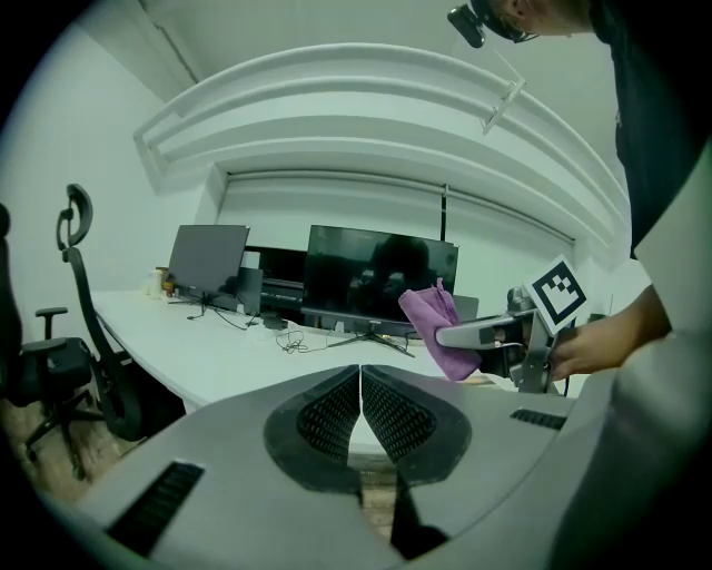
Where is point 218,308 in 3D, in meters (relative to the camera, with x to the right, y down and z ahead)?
(-0.764, 0.138, 0.776)

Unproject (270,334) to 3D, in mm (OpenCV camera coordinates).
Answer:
(-314, 186, 567)

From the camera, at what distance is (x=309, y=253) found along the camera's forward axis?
64.0 cm

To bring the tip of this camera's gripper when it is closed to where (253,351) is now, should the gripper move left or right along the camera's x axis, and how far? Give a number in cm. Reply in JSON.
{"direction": "left", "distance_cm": 32.9}

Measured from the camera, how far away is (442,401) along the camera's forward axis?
61 millimetres

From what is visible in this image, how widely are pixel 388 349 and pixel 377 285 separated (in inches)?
10.30

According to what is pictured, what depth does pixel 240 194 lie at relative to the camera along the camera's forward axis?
1078mm

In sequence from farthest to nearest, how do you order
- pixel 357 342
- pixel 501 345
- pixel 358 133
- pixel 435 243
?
pixel 358 133
pixel 357 342
pixel 435 243
pixel 501 345

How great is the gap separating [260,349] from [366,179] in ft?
3.773

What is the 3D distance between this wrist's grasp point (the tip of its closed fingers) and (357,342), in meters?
0.602

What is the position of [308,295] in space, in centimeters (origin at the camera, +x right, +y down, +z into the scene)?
(-18.8, 4.5, 65.0)

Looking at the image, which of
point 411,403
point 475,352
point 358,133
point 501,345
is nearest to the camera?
point 411,403

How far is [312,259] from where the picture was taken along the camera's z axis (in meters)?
0.641

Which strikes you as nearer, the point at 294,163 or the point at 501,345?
the point at 501,345

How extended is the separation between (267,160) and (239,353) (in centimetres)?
121.9

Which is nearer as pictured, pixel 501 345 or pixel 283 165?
pixel 501 345

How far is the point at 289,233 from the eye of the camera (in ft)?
3.509

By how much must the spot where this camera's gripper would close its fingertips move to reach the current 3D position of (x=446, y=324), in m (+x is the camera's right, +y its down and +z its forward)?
(0.118, 0.003, 0.104)

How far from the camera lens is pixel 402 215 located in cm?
105.9

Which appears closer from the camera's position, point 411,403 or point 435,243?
point 411,403

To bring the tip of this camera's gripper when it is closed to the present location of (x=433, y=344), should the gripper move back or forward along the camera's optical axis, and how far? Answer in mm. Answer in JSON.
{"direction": "forward", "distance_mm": 106}

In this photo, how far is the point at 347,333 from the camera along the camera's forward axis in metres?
0.771

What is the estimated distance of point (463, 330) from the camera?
185mm

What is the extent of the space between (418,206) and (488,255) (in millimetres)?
636

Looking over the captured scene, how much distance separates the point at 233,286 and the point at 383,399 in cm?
84.3

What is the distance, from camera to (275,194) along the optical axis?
1.072 m

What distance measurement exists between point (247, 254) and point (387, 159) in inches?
43.89
